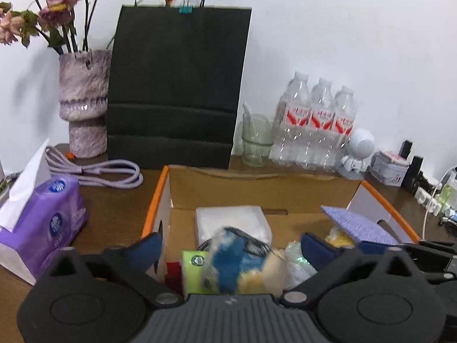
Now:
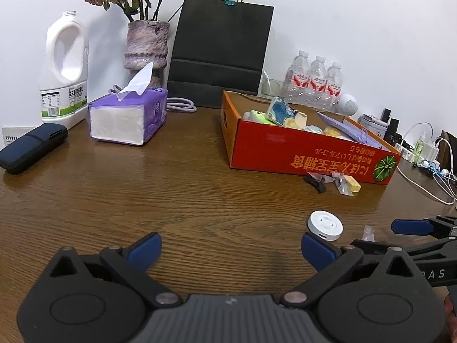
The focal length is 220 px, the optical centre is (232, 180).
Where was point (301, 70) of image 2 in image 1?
[299, 100]
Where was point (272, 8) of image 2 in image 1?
[248, 11]
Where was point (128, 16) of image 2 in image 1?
[56, 48]
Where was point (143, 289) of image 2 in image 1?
on the gripper
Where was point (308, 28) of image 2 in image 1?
[306, 38]
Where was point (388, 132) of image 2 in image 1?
[409, 174]
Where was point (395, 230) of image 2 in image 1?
out of view
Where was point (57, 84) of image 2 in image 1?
out of view
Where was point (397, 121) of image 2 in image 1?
[420, 160]
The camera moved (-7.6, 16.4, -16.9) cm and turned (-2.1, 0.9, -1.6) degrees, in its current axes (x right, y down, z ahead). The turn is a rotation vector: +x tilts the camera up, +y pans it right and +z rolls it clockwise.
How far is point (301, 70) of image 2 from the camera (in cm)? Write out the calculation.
Same point in image 1: (299, 100)
Lens distortion: too large to triangulate
Depth by eye: about 62.0 cm
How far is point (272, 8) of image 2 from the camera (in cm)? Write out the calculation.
Same point in image 1: (248, 11)
Lens distortion: too large to triangulate
Depth by eye: about 45.6 cm
